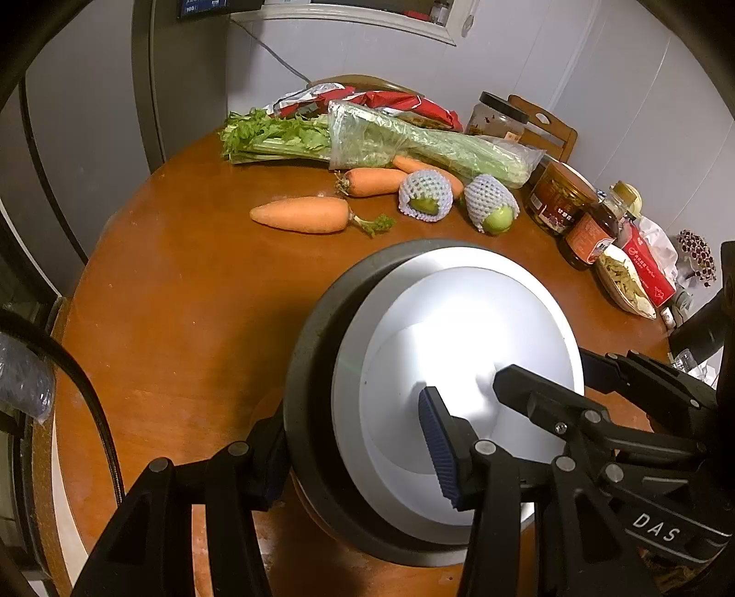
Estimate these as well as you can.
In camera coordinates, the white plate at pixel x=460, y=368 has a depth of 13 cm.
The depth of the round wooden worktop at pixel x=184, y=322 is 18 cm.
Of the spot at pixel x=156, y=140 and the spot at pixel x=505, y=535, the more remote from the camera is the spot at pixel x=156, y=140.
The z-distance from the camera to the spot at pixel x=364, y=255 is 24 cm.
